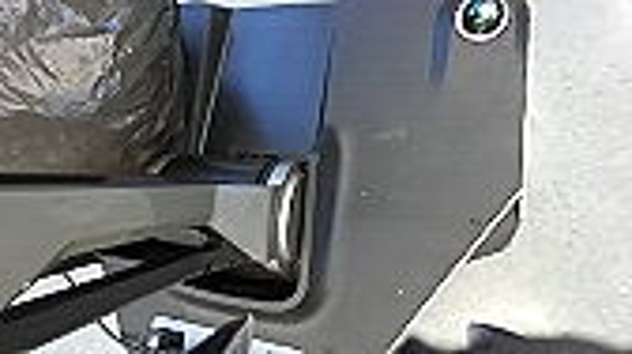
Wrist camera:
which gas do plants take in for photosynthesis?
carbon dioxide
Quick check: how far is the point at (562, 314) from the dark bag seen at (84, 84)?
76.9 cm
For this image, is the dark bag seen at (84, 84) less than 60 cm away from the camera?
Yes
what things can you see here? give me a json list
["crinkled plastic bag", "dark grey panel", "round bmw logo", "grey mechanical arm", "pale speckled surface"]
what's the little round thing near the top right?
it's a round bmw logo.
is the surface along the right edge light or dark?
mostly light
